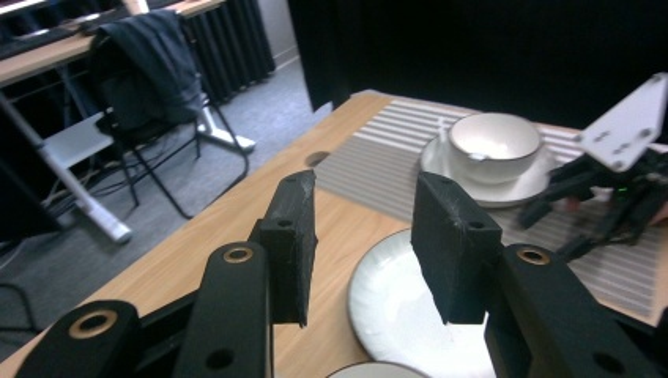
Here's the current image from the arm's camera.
<question>the white bowl broader than 20 centimetres
(yes/no)</question>
<answer>No.</answer>
<question>How far away does the saucer @ (504, 194) sit from the point where this was shot in cm?</question>
<answer>45.4 centimetres.</answer>
<question>Where along the depth axis is the white bowl, counting from the camera in cm?</question>
<answer>48.8 centimetres.</answer>
